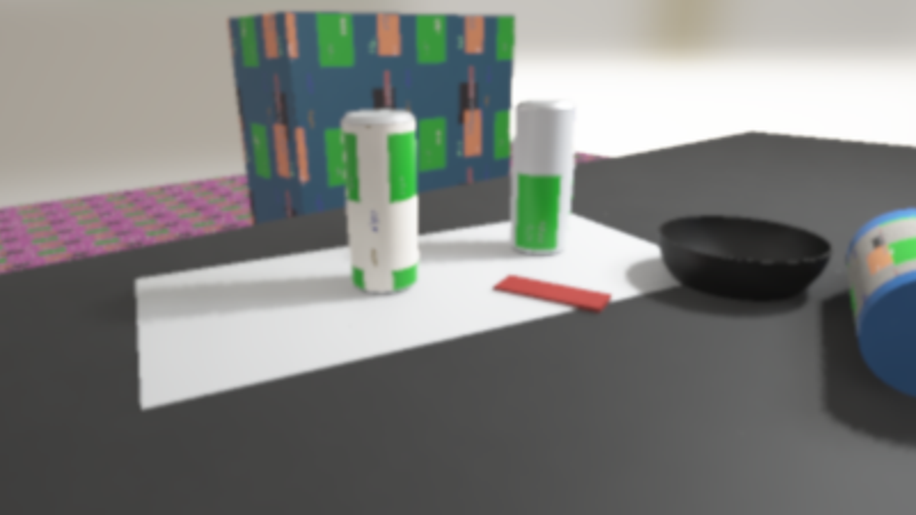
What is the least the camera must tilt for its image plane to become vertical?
19 degrees
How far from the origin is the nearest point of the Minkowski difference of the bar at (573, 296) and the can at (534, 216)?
56 millimetres
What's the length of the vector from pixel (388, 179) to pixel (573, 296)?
162 millimetres
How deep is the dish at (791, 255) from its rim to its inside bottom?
33 millimetres
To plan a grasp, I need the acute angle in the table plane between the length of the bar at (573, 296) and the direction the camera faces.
61 degrees
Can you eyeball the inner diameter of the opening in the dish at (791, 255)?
120 millimetres
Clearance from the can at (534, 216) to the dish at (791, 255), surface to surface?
77 millimetres
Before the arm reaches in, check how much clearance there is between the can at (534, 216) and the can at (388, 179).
109 millimetres
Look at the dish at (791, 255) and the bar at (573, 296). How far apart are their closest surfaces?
58 millimetres
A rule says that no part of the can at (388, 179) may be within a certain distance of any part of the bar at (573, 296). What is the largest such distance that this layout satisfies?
60 millimetres
